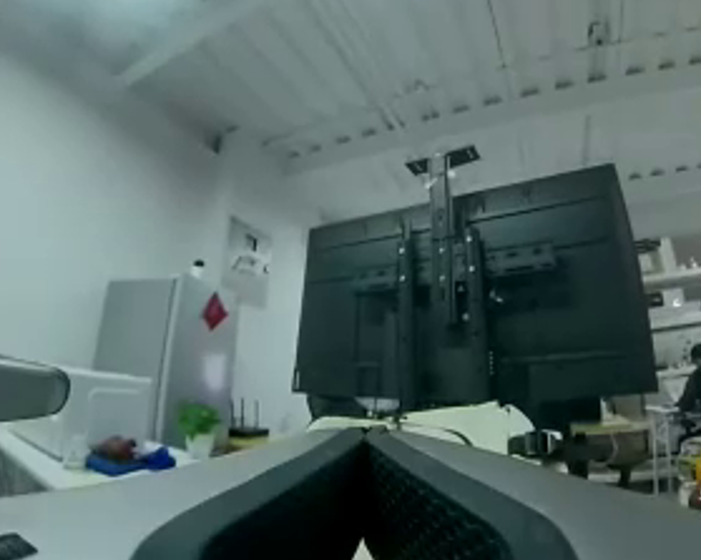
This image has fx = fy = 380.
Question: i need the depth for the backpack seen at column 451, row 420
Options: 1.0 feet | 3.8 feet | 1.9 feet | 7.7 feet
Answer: 1.9 feet

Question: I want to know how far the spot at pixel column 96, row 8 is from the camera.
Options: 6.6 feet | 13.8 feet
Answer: 6.6 feet

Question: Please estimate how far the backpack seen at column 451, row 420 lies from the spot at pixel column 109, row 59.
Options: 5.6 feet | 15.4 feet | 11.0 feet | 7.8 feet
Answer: 11.0 feet

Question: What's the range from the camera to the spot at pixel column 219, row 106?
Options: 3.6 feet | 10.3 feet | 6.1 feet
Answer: 10.3 feet

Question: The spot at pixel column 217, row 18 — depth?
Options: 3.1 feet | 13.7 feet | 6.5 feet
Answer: 6.5 feet

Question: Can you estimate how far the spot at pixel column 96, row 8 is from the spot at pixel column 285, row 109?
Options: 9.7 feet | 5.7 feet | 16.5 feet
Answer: 5.7 feet

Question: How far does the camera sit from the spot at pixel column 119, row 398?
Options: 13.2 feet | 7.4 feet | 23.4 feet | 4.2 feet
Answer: 4.2 feet

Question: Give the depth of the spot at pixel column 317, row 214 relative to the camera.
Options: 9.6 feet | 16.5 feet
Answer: 16.5 feet

